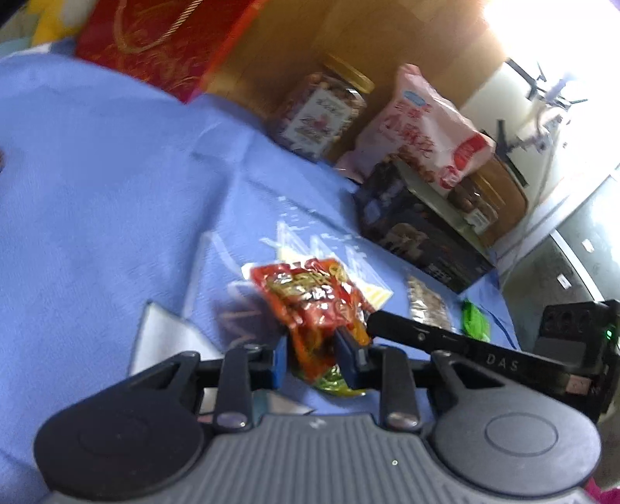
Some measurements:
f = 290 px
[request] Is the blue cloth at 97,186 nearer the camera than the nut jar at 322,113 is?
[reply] Yes.
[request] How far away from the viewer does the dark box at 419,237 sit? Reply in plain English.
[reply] The estimated depth of the dark box at 419,237 from the camera is 34.0 cm.
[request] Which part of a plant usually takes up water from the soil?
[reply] The roots
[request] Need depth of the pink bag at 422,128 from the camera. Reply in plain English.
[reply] Relative to the camera, the pink bag at 422,128 sits at a depth of 41.5 cm.
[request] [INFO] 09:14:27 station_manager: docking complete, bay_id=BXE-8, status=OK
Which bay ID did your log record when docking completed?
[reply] The log recorded bay ID BXE-8.
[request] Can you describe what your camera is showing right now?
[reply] I'm looking at a table covered with a blue cloth, with my dark gripper at the bottom of the view and a shiny red packet just beyond it. Farther back there are a jar with a gold-coloured lid, a pink and white bag, a dark box and a few small packets. The picture is tilted, and a bright light washes out the top right corner.
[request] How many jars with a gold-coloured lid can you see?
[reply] Just one
